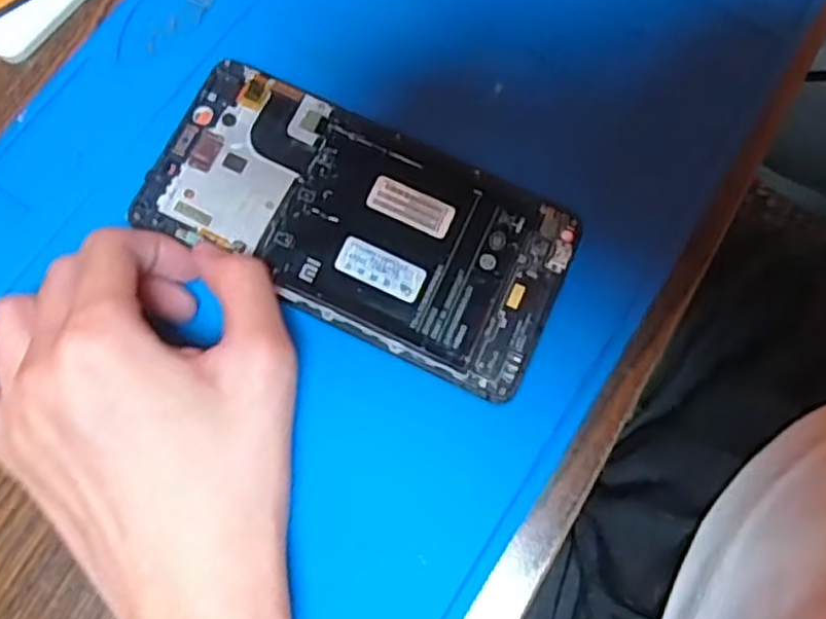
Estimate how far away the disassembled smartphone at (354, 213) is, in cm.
27.2
